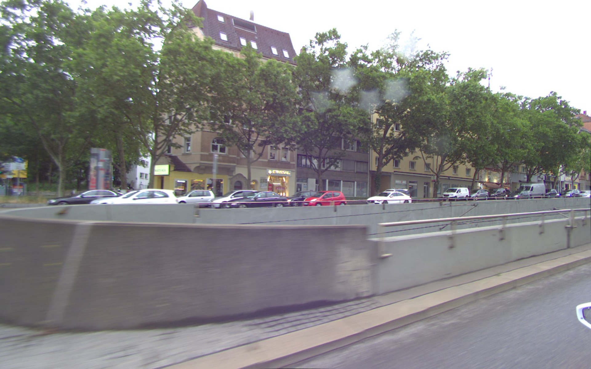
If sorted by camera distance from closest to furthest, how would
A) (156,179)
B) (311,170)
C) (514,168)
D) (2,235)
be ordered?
(2,235)
(156,179)
(311,170)
(514,168)

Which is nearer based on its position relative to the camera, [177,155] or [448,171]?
[177,155]

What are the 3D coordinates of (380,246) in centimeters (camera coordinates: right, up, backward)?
(457, -316, -1664)

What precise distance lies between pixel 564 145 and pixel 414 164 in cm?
2625

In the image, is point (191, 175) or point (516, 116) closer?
point (191, 175)

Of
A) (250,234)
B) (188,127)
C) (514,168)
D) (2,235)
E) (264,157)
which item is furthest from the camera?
(514,168)

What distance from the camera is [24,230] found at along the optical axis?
3234mm

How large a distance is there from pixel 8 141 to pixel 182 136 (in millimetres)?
15920

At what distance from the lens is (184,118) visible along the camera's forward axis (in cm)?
2847

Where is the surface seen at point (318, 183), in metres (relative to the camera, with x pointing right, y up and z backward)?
(2.45, 0.34, -36.37)

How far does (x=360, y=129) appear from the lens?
123 feet

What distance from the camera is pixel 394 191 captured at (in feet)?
92.6

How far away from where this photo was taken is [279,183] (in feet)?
141

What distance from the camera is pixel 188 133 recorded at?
34.3 metres

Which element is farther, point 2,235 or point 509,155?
point 509,155

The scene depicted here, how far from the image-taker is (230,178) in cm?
3600

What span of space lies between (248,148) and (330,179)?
61.7 feet

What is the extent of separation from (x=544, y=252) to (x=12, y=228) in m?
9.06

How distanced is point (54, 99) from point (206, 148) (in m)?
13.6

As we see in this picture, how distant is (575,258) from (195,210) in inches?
424

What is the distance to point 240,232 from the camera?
12.1 meters

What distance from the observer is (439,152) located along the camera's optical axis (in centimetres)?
4520

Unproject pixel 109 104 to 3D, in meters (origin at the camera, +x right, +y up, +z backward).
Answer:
(-12.58, 5.32, -20.24)
